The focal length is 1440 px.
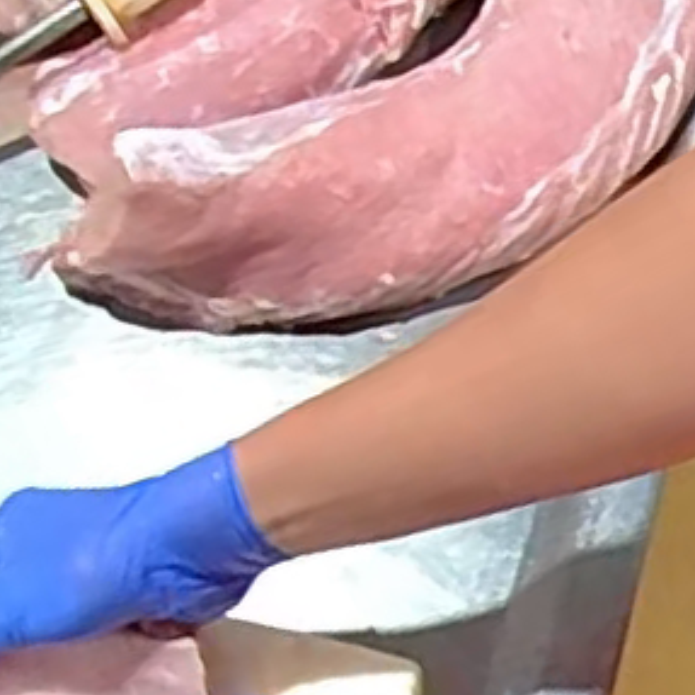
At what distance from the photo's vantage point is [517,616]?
23.09 inches

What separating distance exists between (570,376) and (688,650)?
3.373 feet

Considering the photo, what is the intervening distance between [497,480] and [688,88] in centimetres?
31.9

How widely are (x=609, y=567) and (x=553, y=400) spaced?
168 millimetres

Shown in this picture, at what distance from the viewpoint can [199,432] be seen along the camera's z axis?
680mm

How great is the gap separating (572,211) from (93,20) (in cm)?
26.9

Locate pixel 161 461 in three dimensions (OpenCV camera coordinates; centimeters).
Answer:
(-8.8, 5.4, 68.1)

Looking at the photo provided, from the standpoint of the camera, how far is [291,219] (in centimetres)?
65.6

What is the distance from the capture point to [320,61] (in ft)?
2.41

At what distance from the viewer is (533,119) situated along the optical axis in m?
0.68

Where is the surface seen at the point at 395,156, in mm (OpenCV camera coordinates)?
(23, -88, 665)

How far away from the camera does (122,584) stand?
1.625 feet

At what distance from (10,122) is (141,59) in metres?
0.10

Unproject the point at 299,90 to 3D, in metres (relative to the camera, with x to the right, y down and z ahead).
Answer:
(-0.024, -0.130, 0.735)

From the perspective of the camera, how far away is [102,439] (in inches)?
26.87

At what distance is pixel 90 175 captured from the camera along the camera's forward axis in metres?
0.73

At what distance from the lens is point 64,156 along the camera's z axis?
0.73 m
